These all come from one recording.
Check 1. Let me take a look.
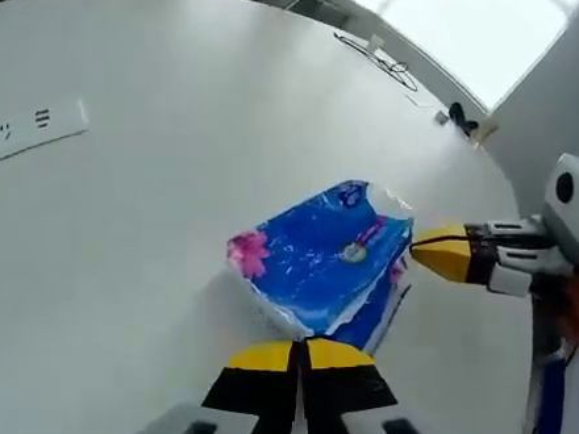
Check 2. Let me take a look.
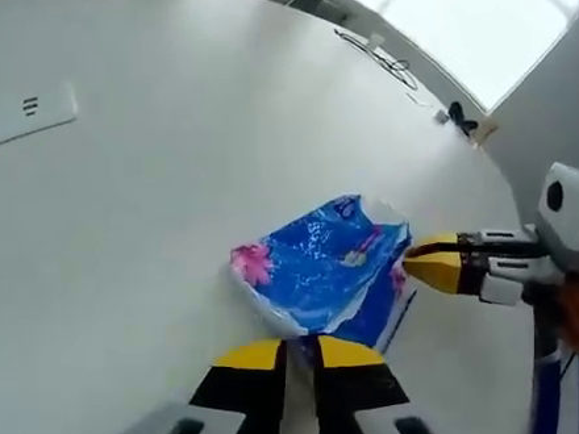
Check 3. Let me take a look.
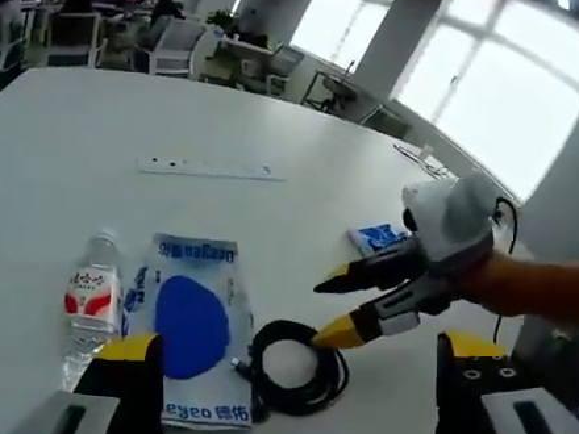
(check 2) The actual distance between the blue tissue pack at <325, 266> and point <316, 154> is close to 13.6 cm.
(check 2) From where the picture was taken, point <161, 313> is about 12.1 cm away.
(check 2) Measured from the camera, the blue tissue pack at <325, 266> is 16.9 cm away.
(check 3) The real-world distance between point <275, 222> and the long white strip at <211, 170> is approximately 15.7 cm.
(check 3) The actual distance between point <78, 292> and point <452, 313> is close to 57.0 cm.
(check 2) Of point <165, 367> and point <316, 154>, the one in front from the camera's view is point <165, 367>.
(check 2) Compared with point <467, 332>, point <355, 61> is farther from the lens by 45.3 cm.
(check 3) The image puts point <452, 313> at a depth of 44.5 cm.
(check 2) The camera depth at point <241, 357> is 9.3 cm.
